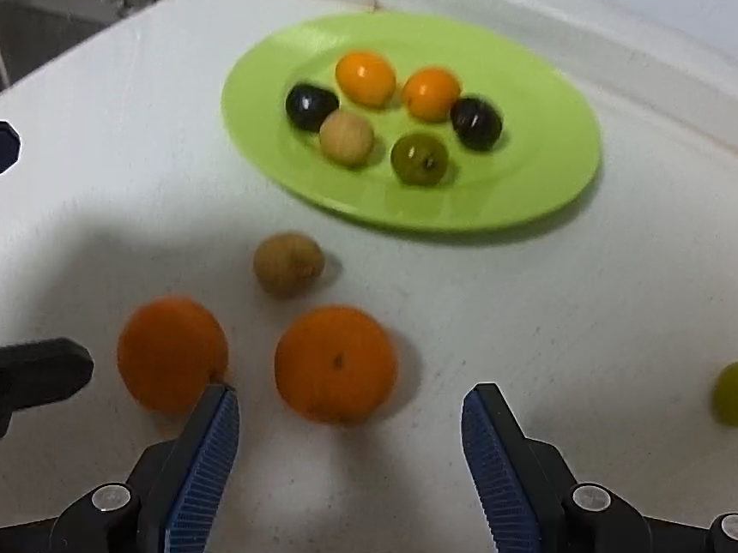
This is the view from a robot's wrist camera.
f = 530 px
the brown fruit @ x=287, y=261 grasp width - 2.7 cm
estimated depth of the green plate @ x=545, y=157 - 27.0 cm
